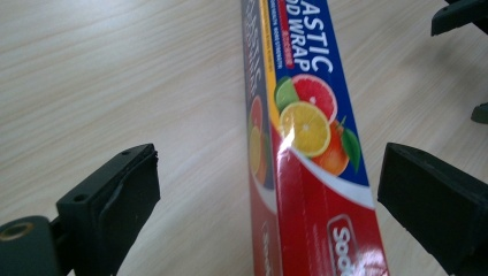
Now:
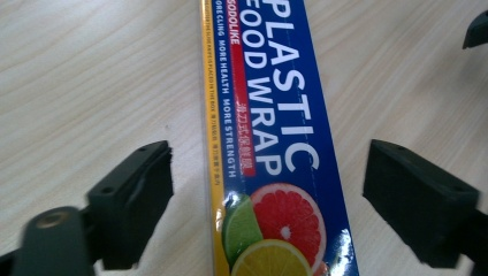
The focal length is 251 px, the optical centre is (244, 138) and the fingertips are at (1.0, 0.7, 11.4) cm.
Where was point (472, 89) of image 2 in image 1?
[442, 68]
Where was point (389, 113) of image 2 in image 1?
[379, 76]
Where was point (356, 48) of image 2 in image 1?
[356, 32]
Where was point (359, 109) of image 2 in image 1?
[357, 71]
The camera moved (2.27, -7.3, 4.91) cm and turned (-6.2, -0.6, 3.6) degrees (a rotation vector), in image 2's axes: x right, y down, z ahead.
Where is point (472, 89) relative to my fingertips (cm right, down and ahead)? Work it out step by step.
Match in image 1: (442, 68)
Lens distortion: small
Without the rotation = (442, 68) rotated by (6.2, 0.6, -3.6) degrees = (449, 24)
Parallax in y = 24 − 89 = -65 px
Pixels from centre = 24 − 138 = -114 px
Depth = (focal length × move down − pixels from centre × move ahead) ÷ parallax = (251 × (-7.3) − (-114) × 4.91) ÷ (-65) = (-1832.3 − (-559.74)) ÷ (-65) = -1272.56 ÷ (-65) = 19.6 cm
Right of the camera ≈ 18.0 cm
Down from the camera ≈ -3.9 cm
From the fingertips = (right, down, depth) − fingertips = (18.0, -3.9, 19.6) − (1.0, 0.7, 11.4) = (17.0, -4.6, 8.2) cm
If I closed now, would that point be between the fingertips? no
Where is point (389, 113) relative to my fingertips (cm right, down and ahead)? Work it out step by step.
Match in image 1: (379, 76)
Lens distortion: small
Without the rotation = (379, 76) rotated by (6.2, 0.6, -3.6) degrees = (382, 37)
Parallax in y = 37 − 113 = -76 px
Pixels from centre = 37 − 138 = -101 px
Depth = (focal length × move down − pixels from centre × move ahead) ÷ parallax = (251 × (-7.3) − (-101) × 4.91) ÷ (-76) = (-1832.3 − (-495.91)) ÷ (-76) = -1336.39 ÷ (-76) = 17.6 cm
Right of the camera = (x − centre x) × depth ÷ focal length = (389 − 244) × 17.6 ÷ 251 = 10.2 cm
Down from the camera = (y − centre y) × depth ÷ focal length = (113 − 138) × 17.6 ÷ 251 = -1.8 cm
From the fingertips = (right, down, depth) − fingertips = (10.2, -1.8, 17.6) − (1.0, 0.7, 11.4) = (9.2, -2.5, 6.2) cm
If I closed now, would that point be between the fingertips? no
